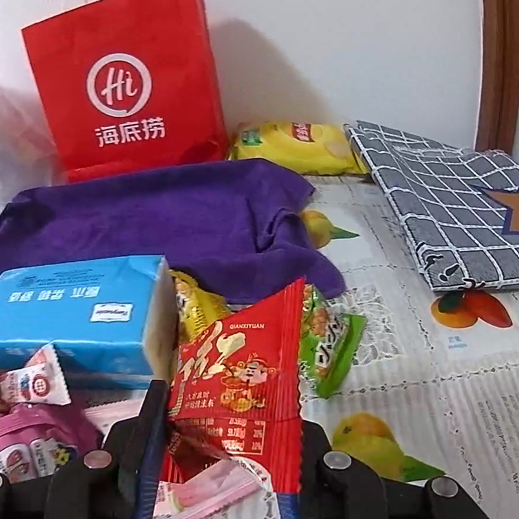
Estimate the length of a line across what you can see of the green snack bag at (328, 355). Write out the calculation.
True size ≈ 5.8 cm
Edges: (323, 398), (335, 310)
Size in the image = √((335 - 323)² + (398 - 310)²) = 89 px
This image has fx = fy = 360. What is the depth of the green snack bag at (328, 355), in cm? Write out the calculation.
Depth = focal length × true size / size in the image = 360 × 5.8 / 89 = 23.5 cm
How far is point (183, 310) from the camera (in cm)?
22.6
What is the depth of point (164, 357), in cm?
23.4
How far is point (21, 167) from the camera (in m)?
0.435
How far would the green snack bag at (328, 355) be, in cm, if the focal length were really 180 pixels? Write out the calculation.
Depth = focal length × true size / size in the image = 180 × 5.8 / 89 = 11.7 cm
